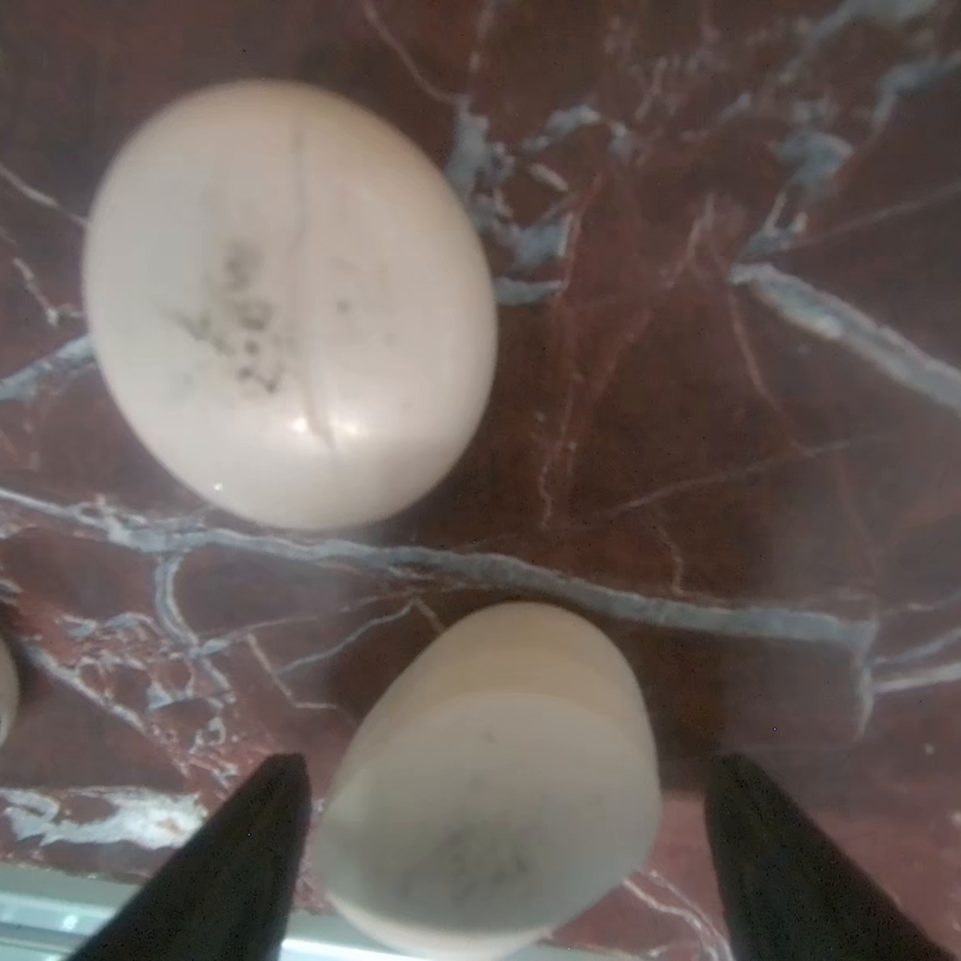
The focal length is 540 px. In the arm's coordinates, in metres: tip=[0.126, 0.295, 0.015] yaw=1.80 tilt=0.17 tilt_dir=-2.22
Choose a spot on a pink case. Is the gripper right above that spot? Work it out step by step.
Pink case: pixel (489, 831)
Going straight down, the gripper lands at: (506, 780)
Error right in the image ≈ 0.000 m
Error up in the image ≈ 0.011 m (measured in the arm's xy plane; from this camera angle, the point appears below the landing spot)
Image right, in the arm's axes = (cos(yaw), sin(yaw)) = (cos(1.80), sin(1.80)) = (-0.227, 0.974)
Image up, in the arm's axes = (-sin(yaw), cos(yaw)) = (-0.974, -0.227)
Move = error right · image right + error up · image up = 0.000 · (-0.227, 0.974) + 0.011 · (-0.974, -0.227) = (-0.011, -0.002) m
New position = tip + move = (0.126, 0.295) + (-0.011, -0.002) = (0.115, 0.293) m
Distance to move = √((-0.011)² + (-0.002)²) = 0.011 m
Lined up (within 0.02 m)? 0.011 < 0.02, so yes
